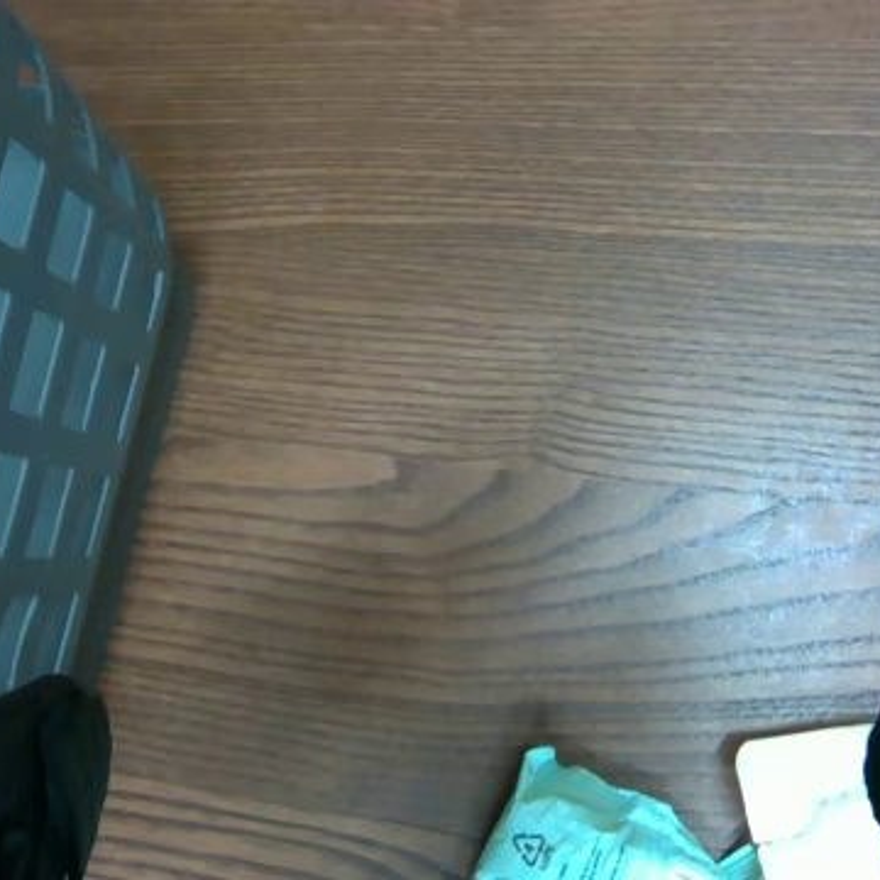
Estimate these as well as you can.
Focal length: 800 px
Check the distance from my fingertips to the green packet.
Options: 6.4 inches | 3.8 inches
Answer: 6.4 inches
